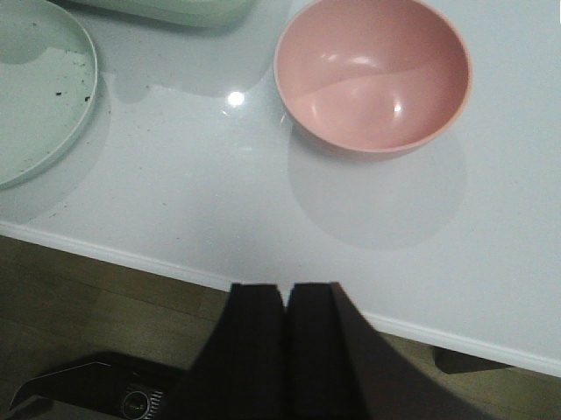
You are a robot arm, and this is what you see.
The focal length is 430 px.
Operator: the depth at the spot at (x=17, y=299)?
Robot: Roughly 1167 millimetres from the viewpoint.
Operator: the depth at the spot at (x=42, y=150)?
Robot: Roughly 335 millimetres from the viewpoint.
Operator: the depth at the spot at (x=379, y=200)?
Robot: Roughly 325 millimetres from the viewpoint.
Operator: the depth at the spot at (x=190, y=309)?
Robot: Roughly 1167 millimetres from the viewpoint.
